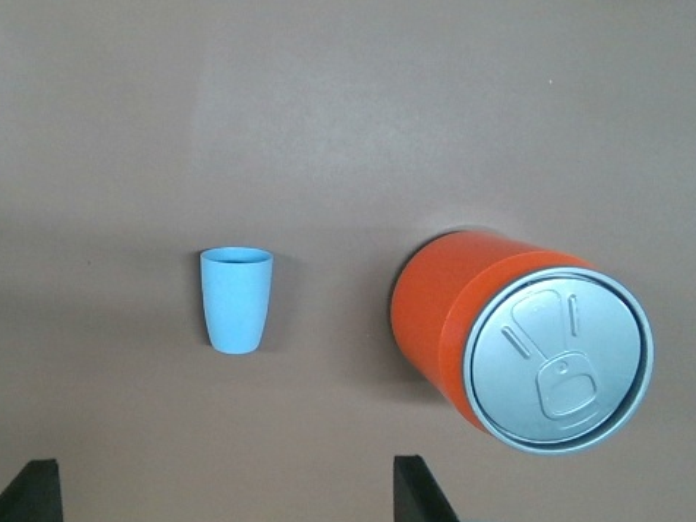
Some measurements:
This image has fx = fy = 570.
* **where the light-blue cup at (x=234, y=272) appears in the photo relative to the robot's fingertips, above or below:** above
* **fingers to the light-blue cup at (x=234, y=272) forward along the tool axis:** 42.8 cm
